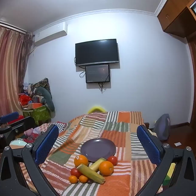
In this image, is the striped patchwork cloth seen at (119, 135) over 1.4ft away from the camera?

Yes.

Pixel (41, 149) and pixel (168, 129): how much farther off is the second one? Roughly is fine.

About 4ft.

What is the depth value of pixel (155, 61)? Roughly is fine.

About 4ft.

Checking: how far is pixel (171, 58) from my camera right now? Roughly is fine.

About 4ft.

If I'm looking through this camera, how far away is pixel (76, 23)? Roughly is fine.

About 5ft.

